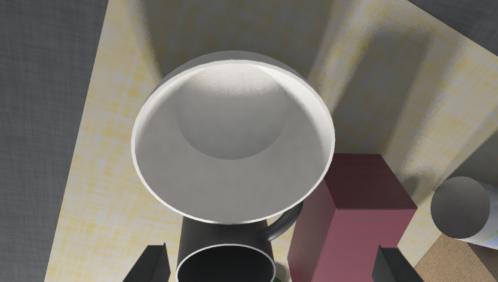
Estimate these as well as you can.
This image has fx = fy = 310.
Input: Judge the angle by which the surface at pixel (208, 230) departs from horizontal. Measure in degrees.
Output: 90 deg
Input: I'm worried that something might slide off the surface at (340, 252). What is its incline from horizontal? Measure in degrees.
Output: 0 deg
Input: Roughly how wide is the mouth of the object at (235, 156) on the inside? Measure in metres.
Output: 0.11 m
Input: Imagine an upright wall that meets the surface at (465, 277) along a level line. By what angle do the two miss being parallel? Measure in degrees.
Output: 0 deg
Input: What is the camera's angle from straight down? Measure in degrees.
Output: 35 deg
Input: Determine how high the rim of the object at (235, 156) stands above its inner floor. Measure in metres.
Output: 0.05 m
